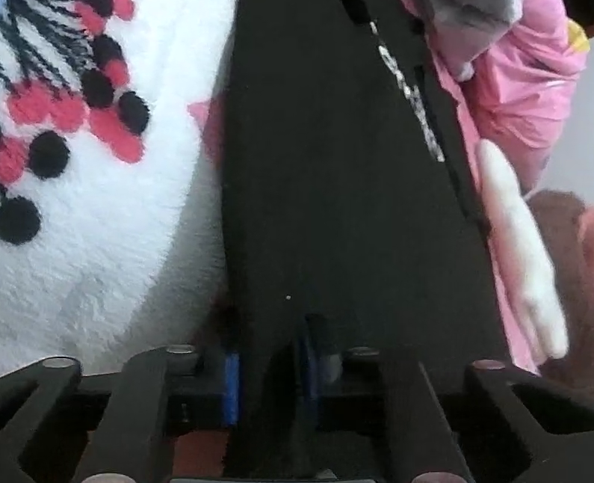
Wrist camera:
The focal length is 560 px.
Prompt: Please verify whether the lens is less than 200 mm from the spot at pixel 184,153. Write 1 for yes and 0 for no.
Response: 1

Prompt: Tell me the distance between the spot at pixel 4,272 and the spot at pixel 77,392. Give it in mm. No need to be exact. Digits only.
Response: 37

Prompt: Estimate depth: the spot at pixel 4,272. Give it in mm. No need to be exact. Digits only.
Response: 107

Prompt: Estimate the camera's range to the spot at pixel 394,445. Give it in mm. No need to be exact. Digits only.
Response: 72

